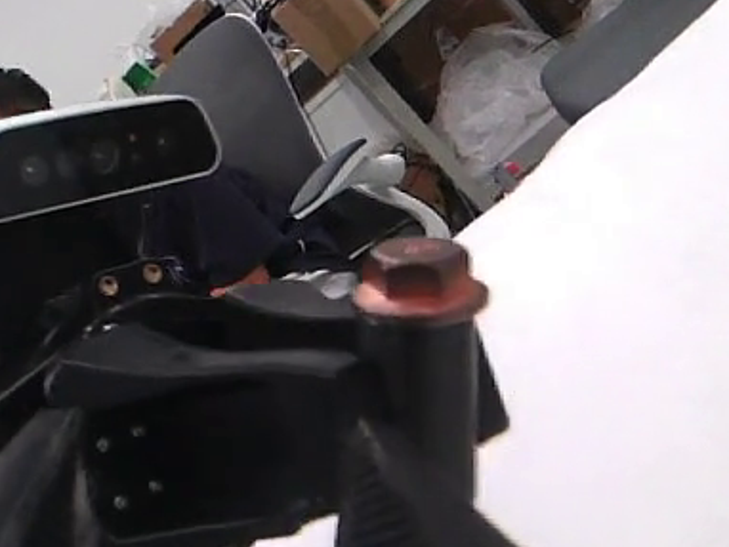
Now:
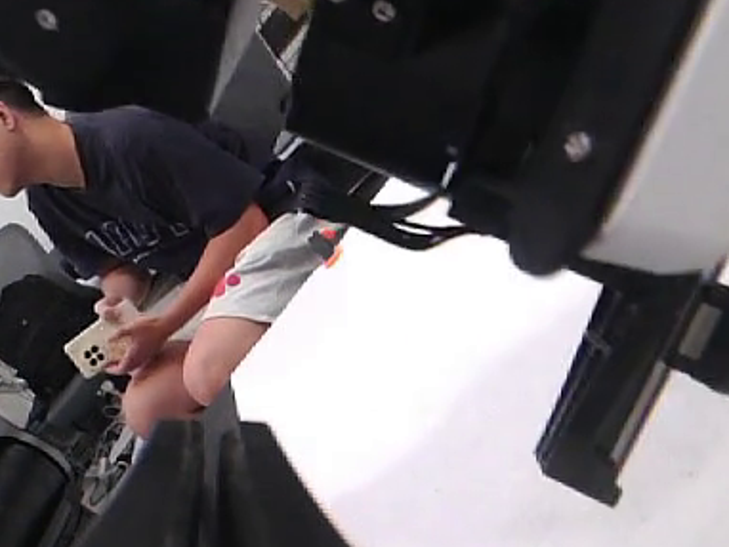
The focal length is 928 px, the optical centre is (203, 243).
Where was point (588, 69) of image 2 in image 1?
moved
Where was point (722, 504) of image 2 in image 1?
out of view
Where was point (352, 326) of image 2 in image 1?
hidden
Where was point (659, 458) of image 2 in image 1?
out of view
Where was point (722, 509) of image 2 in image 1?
out of view
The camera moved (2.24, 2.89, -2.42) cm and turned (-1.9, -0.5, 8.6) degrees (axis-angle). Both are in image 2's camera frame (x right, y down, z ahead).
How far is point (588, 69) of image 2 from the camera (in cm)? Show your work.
Match in image 1: it moved, so can't triangulate
Depth ≈ 18.0 cm
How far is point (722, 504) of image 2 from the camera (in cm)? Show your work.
Match in image 1: out of view, so can't triangulate
Depth ≈ 28.3 cm
